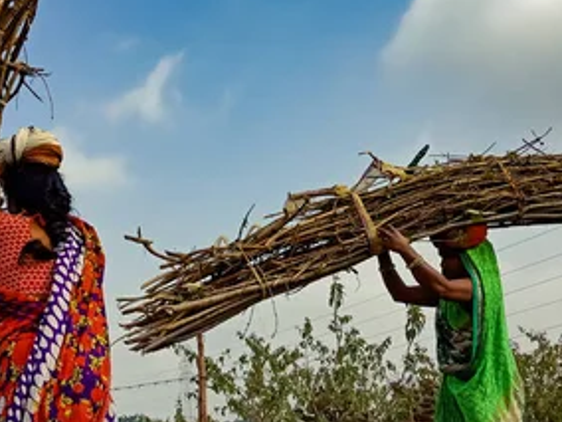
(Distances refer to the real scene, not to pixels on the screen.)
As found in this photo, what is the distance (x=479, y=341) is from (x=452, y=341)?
0.15 meters

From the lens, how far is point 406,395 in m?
6.44

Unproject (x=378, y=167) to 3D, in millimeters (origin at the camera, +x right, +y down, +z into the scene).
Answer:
(429, -189, 4481)

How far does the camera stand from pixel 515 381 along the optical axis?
454cm

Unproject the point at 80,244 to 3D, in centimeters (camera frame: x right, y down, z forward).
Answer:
(-61, 10, 304)

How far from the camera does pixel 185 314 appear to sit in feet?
13.0

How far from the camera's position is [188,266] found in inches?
161

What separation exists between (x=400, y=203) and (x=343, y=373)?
2521 mm

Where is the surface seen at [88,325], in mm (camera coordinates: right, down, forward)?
(-569, 338, 2954)

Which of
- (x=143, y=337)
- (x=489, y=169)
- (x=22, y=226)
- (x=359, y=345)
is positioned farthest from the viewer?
(x=359, y=345)

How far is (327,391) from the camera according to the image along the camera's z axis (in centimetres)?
668

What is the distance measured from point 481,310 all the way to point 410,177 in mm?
656

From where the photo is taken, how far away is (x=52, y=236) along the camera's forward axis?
3036 mm

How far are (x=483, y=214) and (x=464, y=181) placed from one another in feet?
0.56

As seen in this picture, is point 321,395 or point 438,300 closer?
point 438,300

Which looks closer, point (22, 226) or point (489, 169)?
point (22, 226)

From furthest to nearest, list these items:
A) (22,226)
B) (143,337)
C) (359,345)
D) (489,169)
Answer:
(359,345)
(489,169)
(143,337)
(22,226)

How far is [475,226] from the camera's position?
4488 millimetres

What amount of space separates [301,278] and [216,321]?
40cm

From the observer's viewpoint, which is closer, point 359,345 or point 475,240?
point 475,240

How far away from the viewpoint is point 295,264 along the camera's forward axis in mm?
4186

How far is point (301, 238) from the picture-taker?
422 centimetres

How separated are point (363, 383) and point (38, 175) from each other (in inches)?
157
